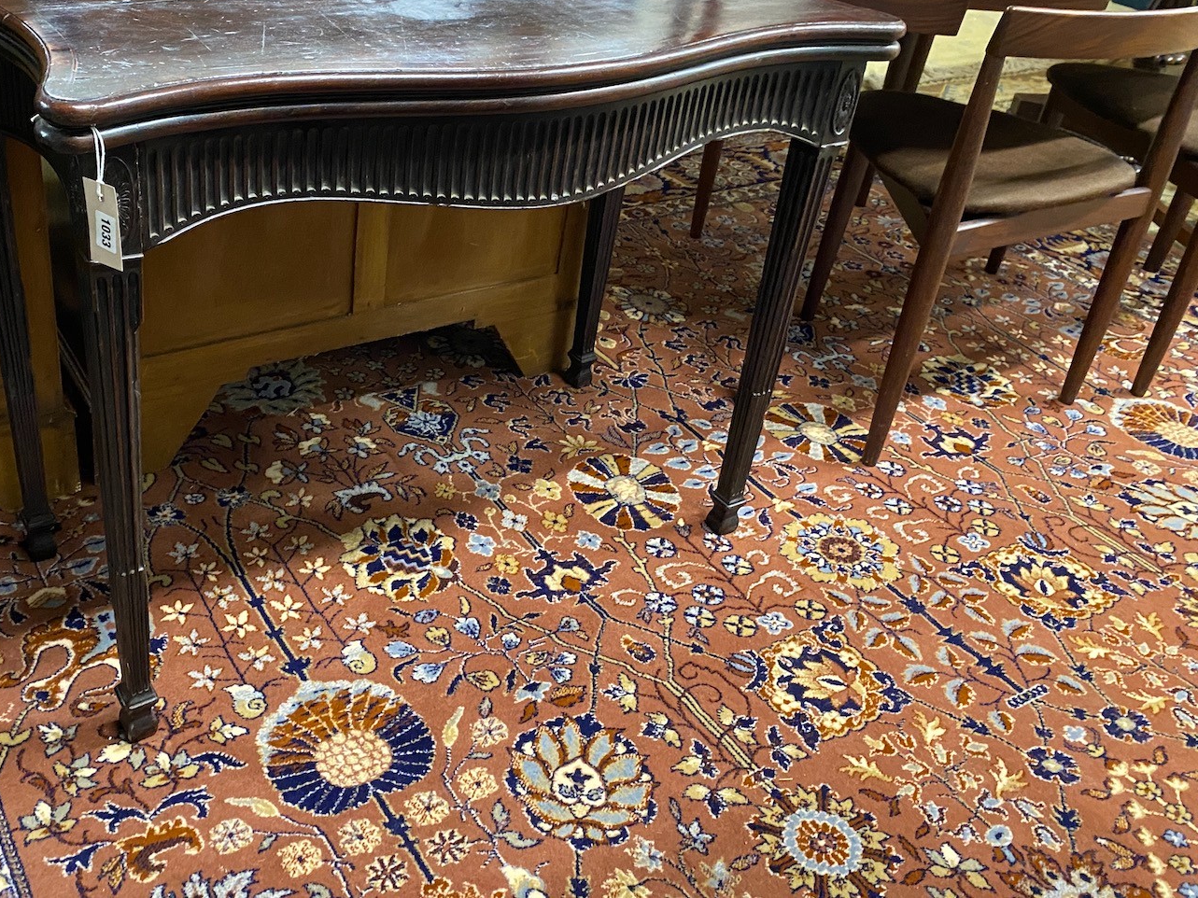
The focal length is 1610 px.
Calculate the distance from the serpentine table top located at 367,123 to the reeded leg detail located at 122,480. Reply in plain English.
As the crow flies, the serpentine table top located at 367,123 to the reeded leg detail located at 122,480 is 1.4 feet.

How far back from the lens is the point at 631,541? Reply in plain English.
The estimated depth of the point at 631,541 from the camera is 7.2 feet.

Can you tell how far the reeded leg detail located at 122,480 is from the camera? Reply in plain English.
Judging by eye, the reeded leg detail located at 122,480 is 5.4 feet from the camera.

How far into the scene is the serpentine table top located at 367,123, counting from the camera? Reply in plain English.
In this image, the depth of the serpentine table top located at 367,123 is roughly 5.1 feet.

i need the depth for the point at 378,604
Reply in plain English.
The point at 378,604 appears at a camera distance of 6.7 feet.

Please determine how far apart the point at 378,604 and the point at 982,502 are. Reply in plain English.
Taking depth into account, the point at 378,604 and the point at 982,502 are 3.0 feet apart.

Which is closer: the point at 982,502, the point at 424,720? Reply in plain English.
Of the point at 424,720 and the point at 982,502, the one nearer the lens is the point at 424,720.

